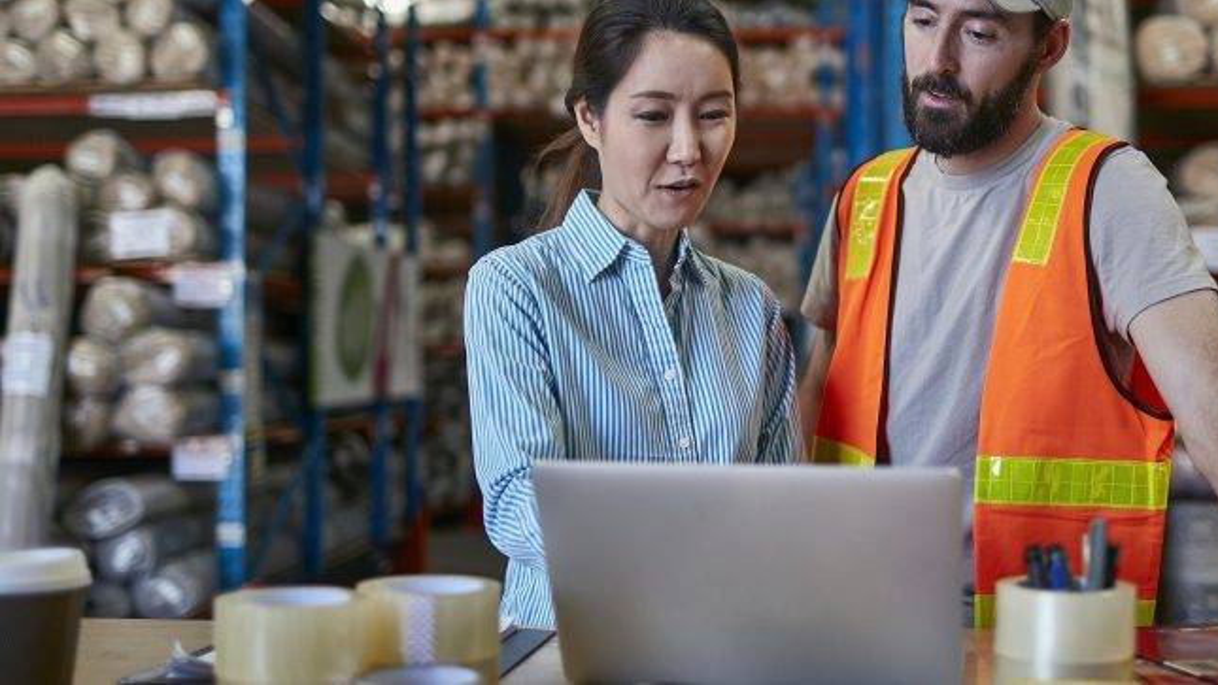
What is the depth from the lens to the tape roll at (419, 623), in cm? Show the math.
Edge pixels: (367, 627), (501, 628)
True size parallel to the image plane: about 10.1 cm
Size in pixels = sqrt((501 - 367)^2 + (628 - 627)^2) = 134 px
Focal length: about 1420 px
Distance = focal length * true size / size in pixels = 1420 * 10.1 / 134 = 107.0 cm
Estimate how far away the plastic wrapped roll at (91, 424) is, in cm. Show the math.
Edge pixels: (87, 396), (87, 452)
True size parallel to the image plane: about 17.7 cm
Size in pixels = 452 - 396 = 56 px
Distance = focal length * true size / size in pixels = 1420 * 17.7 / 56 = 448.8 cm
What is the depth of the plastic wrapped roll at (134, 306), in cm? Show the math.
Edge pixels: (79, 314), (177, 314)
True size parallel to the image plane: about 31.6 cm
Size in pixels = 177 - 79 = 98 px
Distance = focal length * true size / size in pixels = 1420 * 31.6 / 98 = 457.9 cm
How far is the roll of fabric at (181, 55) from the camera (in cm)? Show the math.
Edge pixels: (148, 54), (214, 54)
True size parallel to the image plane: about 21.2 cm
Size in pixels = 214 - 148 = 66 px
Distance = focal length * true size / size in pixels = 1420 * 21.2 / 66 = 456.1 cm
